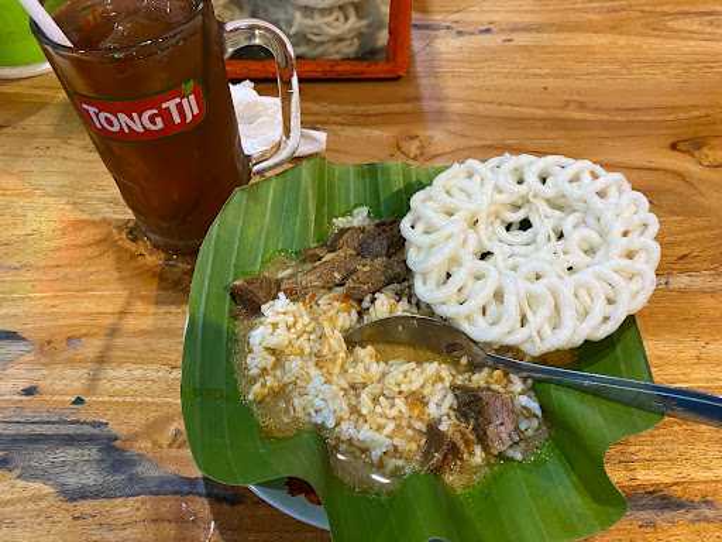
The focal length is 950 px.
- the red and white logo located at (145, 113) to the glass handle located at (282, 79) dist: 123 mm
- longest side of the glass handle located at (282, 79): 94 mm
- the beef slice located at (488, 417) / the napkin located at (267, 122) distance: 304 mm
